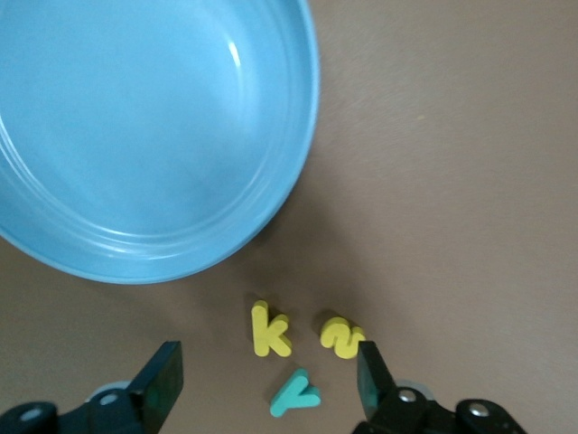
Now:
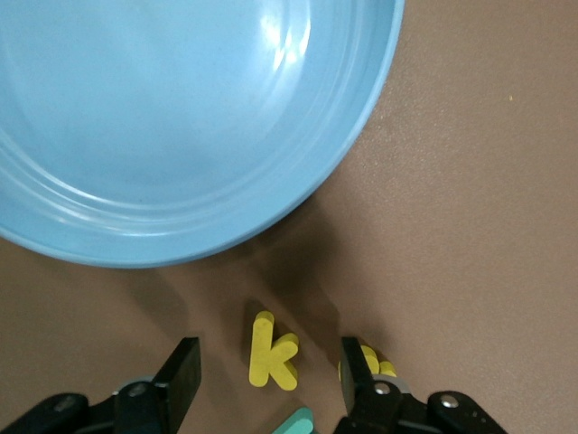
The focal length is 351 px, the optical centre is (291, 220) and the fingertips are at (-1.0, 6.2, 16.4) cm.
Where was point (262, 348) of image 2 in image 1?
[261, 327]
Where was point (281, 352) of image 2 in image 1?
[275, 329]
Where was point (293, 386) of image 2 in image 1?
[289, 353]
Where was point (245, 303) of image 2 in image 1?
[245, 294]
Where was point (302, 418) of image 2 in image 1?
[299, 375]
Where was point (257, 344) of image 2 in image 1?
[257, 325]
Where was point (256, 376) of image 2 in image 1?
[259, 349]
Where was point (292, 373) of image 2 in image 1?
[286, 344]
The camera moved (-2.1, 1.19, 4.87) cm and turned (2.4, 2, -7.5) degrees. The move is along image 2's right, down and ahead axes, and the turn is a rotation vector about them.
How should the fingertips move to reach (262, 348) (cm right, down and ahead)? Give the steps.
Match in image 1: (261, 327)
Lens distortion: small
Without the rotation = (261, 327) rotated by (-2.4, -2, 7.5) degrees = (233, 338)
Parallax in x = 233 - 262 = -29 px
Pixels from centre = 233 - 291 = -58 px
Depth = (focal length · move right - pixels from centre · move ahead) / parallax = (351 · (-2.1) - (-58) · 4.87) / (-29) = (-737.1 - (-282.46)) / (-29) = -454.64 / (-29) = 15.7 cm
Right of the camera = (x - centre x) · depth / focal length = (262 - 291) · 15.7 / 351 = -1.3 cm
Down from the camera = (y - centre y) · depth / focal length = (348 - 220) · 15.7 / 351 = 5.7 cm
Offset = (right, down, depth) - fingertips = (-1.3, 5.7, 15.7) - (-1.0, 6.2, 16.4) = (-0.3, -0.5, -0.7) cm
Between the fingers? yes
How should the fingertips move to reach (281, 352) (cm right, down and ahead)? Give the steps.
Match in image 1: (275, 329)
Lens distortion: small
Without the rotation = (275, 329) rotated by (-2.4, -2, 7.5) degrees = (247, 342)
Parallax in x = 247 - 281 = -34 px
Pixels from centre = 247 - 291 = -44 px
Depth = (focal length · move right - pixels from centre · move ahead) / parallax = (351 · (-2.1) - (-44) · 4.87) / (-34) = (-737.1 - (-214.28)) / (-34) = -522.82 / (-34) = 15.4 cm
Right of the camera = (x - centre x) · depth / focal length = (281 - 291) · 15.4 / 351 = -0.4 cm
Down from the camera = (y - centre y) · depth / focal length = (352 - 220) · 15.4 / 351 = 5.8 cm
Offset = (right, down, depth) - fingertips = (-0.4, 5.8, 15.4) - (-1.0, 6.2, 16.4) = (0.6, -0.4, -1.0) cm
Between the fingers? yes
